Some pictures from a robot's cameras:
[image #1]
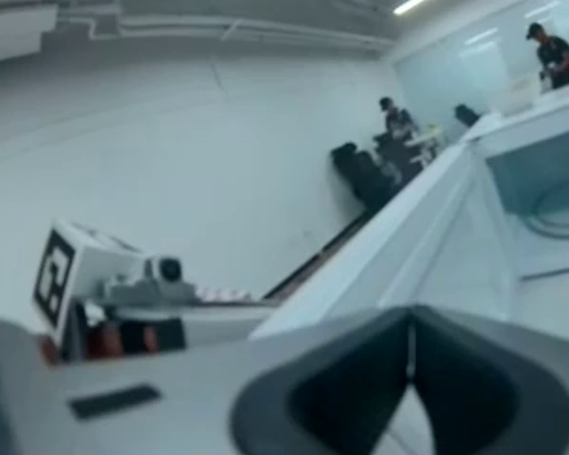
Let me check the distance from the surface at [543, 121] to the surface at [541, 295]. 26 centimeters
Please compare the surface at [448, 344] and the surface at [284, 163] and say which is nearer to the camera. the surface at [448, 344]
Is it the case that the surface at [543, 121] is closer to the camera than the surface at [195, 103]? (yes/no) yes
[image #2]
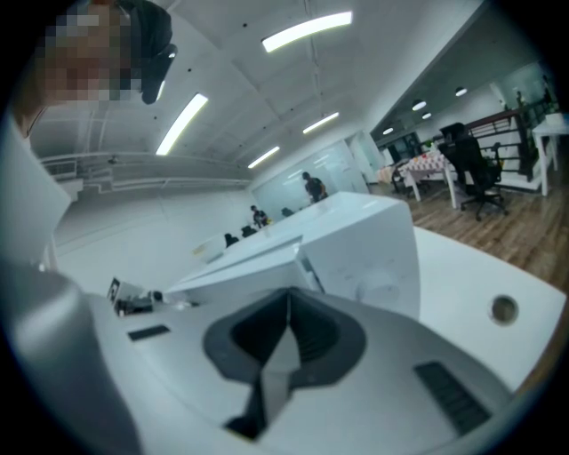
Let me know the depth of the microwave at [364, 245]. 10 centimeters
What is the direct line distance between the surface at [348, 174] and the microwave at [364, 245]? 513 centimeters
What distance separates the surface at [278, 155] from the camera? 493 centimeters
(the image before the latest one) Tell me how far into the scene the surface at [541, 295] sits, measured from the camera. 30 centimeters
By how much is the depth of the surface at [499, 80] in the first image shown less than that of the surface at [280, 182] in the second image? 177 centimeters
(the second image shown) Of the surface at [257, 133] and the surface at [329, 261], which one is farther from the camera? the surface at [257, 133]
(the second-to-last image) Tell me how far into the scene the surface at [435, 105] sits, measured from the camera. 434 centimeters
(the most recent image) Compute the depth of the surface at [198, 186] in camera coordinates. 353 centimeters
